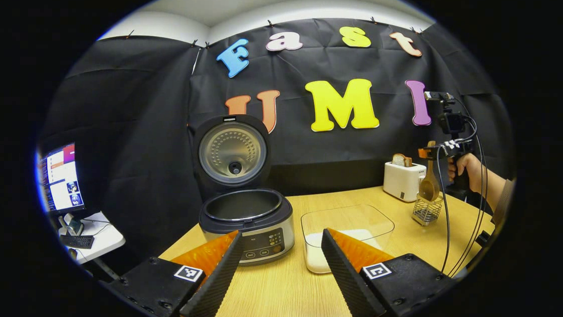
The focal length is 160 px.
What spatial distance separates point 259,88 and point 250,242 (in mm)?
843

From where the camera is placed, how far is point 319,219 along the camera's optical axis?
460 millimetres

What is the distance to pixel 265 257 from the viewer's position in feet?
0.891

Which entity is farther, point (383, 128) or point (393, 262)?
point (383, 128)

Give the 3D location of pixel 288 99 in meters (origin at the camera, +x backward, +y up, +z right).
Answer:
(-0.763, 0.346, 0.035)

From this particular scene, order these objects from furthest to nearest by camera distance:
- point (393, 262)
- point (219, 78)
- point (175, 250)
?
1. point (219, 78)
2. point (175, 250)
3. point (393, 262)

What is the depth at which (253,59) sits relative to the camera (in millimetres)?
811

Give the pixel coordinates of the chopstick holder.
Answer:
[426, 211]

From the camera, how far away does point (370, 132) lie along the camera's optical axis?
0.655 m

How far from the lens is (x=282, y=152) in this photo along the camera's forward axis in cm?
77.4

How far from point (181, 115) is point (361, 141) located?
1037mm

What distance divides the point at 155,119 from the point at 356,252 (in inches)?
41.11

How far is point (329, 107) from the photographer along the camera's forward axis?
689 millimetres

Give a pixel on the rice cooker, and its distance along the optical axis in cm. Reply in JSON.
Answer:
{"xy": [247, 225], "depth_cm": 26.7}

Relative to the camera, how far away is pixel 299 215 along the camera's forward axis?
55.8cm

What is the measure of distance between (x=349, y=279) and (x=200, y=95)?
1.130 m

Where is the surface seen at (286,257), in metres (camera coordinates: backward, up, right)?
(-0.321, -0.273, 0.010)

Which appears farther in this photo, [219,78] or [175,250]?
[219,78]

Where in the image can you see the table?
[285, 290]

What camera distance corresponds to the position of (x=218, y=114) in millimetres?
858
